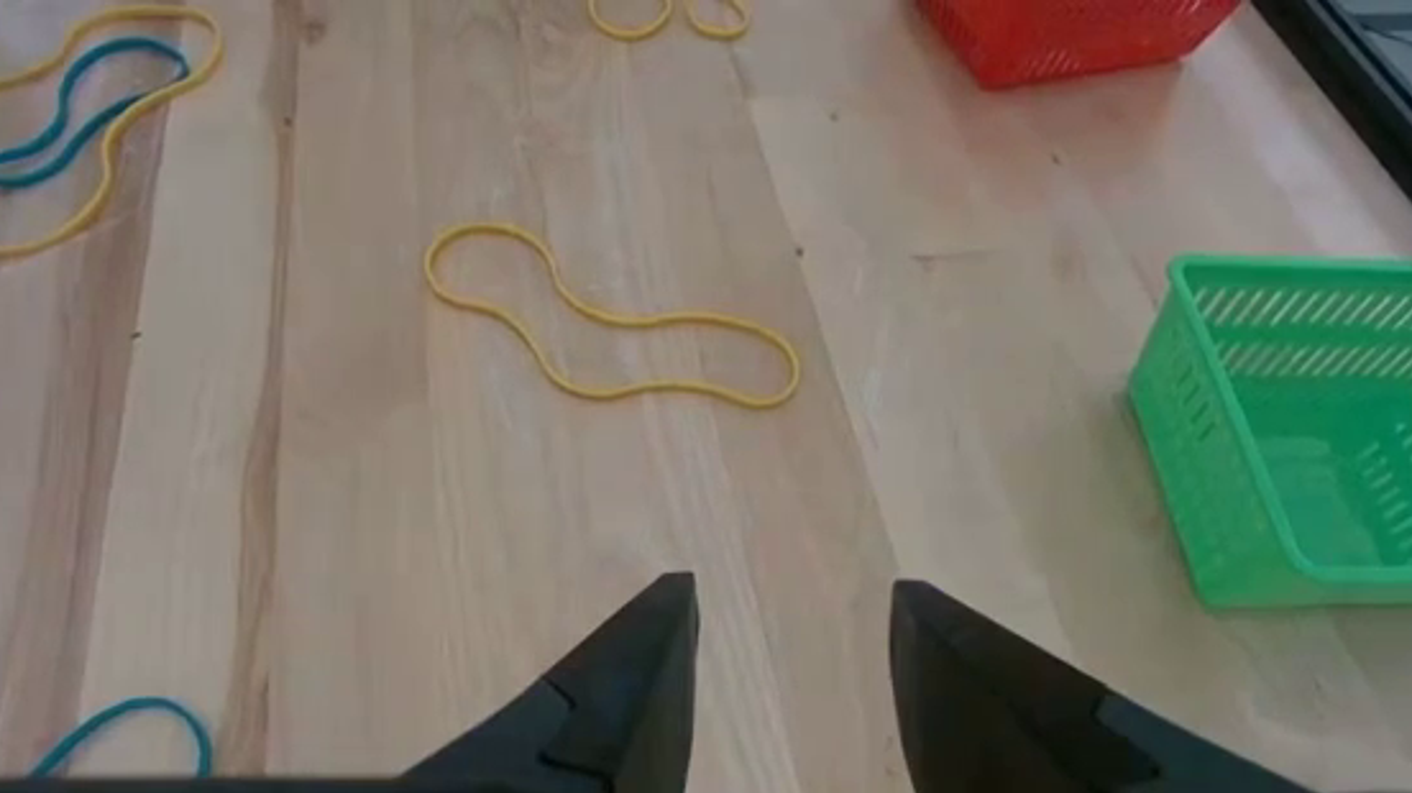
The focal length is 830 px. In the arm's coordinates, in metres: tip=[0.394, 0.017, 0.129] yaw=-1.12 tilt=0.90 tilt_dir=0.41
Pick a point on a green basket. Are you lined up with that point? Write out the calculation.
Green basket: pixel (1336, 374)
Spot straight below the gripper: (735, 790)
Gap right in the picture ≈ 0.228 m
Gap up in the picture ≈ 0.148 m
Picture right, in the arm's axes = (cos(yaw), sin(yaw)) = (cos(-1.12), sin(-1.12)) = (0.436, -0.900)
Picture up, in the arm's axes = (-sin(yaw), cos(yaw)) = (0.900, 0.436)
Move = gap right × picture right + gap up × picture up = 0.228 × (0.436, -0.900) + 0.148 × (0.900, 0.436) = (0.233, -0.141) m
New position = tip + move = (0.394, 0.017) + (0.233, -0.141) = (0.627, -0.124) m
Length of the move = √(0.233² + (-0.141)²) = 0.272 m
Lined up (within 0.02 m)? 0.272 ≥ 0.02, so no
